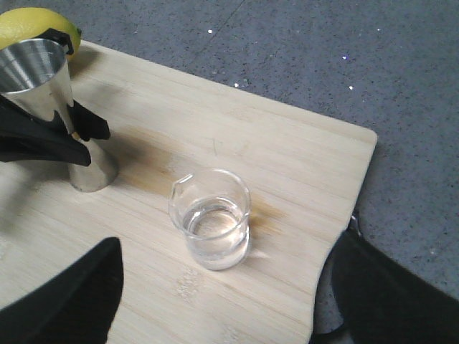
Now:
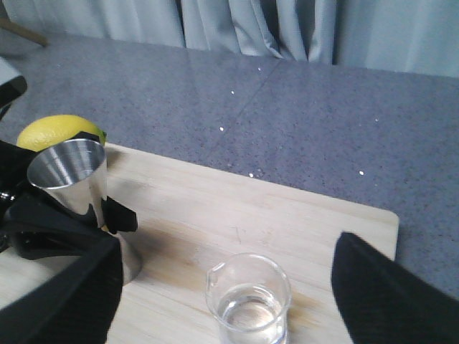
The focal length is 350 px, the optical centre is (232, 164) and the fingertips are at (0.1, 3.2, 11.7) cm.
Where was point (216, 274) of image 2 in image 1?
[182, 186]
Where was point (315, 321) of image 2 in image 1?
[277, 229]
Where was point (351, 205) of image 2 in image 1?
[333, 121]
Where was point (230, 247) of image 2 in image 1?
[205, 158]
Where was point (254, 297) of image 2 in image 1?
[220, 206]
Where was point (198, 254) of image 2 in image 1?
[173, 163]
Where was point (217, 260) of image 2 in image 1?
[192, 170]
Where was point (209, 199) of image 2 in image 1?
[188, 109]
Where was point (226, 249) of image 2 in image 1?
[201, 159]
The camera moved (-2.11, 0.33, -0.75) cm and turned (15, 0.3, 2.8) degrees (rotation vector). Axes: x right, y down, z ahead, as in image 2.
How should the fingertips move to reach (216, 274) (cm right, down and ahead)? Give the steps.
In image 1: (182, 186)
Lens distortion: small
Corrected for the turn = (182, 186) rotated by (-15, -0.3, -2.8) degrees = (181, 284)
Shift in x = 181 - 216 = -35 px
Pixels from centre = 181 - 232 = -51 px
Depth = (focal length · move right - pixels from centre · move ahead) / shift = (350 · (-2.11) - (-51) · (-0.75)) / (-35) = (-738.5 - 38.25) / (-35) = -776.75 / (-35) = 22.2 cm
Right of the camera = (x - centre x) · depth / focal length = (216 - 232) · 22.2 / 350 = -1.0 cm
Down from the camera = (y - centre y) · depth / focal length = (274 - 164) · 22.2 / 350 = 7.0 cm
From the fingertips = (right, down, depth) - fingertips = (-1.0, 7.0, 22.2) - (0.1, 3.2, 11.7) = (-1.1, 3.8, 10.5) cm
Is that point where the fingertips would close? no
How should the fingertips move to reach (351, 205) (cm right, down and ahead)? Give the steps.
In image 1: (333, 121)
Lens distortion: small
Corrected for the turn = (333, 121) rotated by (-15, -0.3, -2.8) degrees = (331, 208)
Shift in x = 331 - 351 = -20 px
Pixels from centre = 331 - 232 = 99 px
Depth = (focal length · move right - pixels from centre · move ahead) / shift = (350 · (-2.11) - 99 · (-0.75)) / (-20) = (-738.5 - (-74.25)) / (-20) = -664.25 / (-20) = 33.2 cm
Right of the camera = (x - centre x) · depth / focal length = (351 - 232) · 33.2 / 350 = 11.3 cm
Down from the camera = (y - centre y) · depth / focal length = (205 - 164) · 33.2 / 350 = 3.9 cm
From the fingertips = (right, down, depth) - fingertips = (11.3, 3.9, 33.2) - (0.1, 3.2, 11.7) = (11.2, 0.7, 21.5) cm
Is that point where the fingertips would close? no
